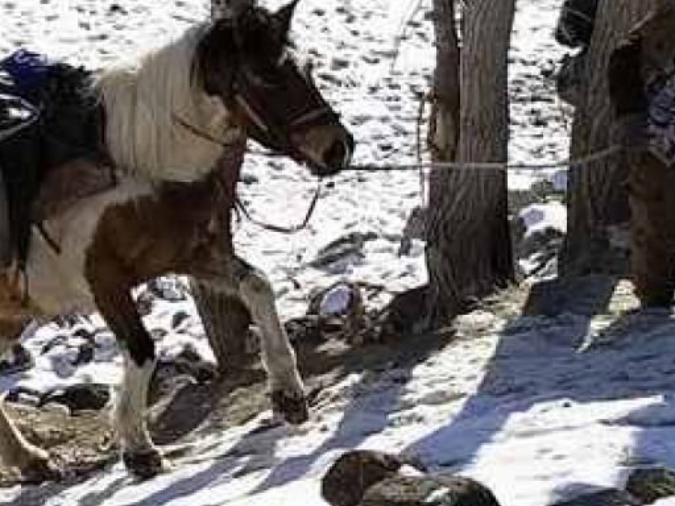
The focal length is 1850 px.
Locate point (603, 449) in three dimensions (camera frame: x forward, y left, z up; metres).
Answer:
(5.92, -0.84, -0.62)

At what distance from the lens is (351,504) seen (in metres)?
5.64

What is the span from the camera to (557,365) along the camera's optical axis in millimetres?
7590

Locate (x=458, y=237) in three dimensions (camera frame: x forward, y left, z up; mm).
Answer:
(9077, -588, 76)

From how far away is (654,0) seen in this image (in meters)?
8.56

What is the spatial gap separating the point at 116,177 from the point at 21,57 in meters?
1.00

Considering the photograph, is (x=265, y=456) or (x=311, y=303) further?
(x=311, y=303)

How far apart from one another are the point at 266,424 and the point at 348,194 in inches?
204

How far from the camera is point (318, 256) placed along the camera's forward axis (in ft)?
38.4

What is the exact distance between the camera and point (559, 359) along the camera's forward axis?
25.2ft

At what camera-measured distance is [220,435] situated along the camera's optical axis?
26.8 ft

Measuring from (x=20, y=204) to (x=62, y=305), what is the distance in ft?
1.78

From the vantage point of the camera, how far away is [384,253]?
11.5 m

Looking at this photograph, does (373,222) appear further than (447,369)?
Yes

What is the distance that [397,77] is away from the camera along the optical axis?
15.5 m

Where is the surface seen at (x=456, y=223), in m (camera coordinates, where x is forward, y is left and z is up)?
(9.06, -0.58, 0.15)

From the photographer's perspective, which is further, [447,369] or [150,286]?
[150,286]

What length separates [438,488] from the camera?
521 centimetres

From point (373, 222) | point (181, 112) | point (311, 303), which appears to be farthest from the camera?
point (373, 222)

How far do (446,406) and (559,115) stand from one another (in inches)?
304

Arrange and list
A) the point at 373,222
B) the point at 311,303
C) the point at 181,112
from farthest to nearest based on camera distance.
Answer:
the point at 373,222
the point at 311,303
the point at 181,112

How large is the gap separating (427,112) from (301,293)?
2391 mm

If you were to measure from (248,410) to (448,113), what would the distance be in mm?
1942
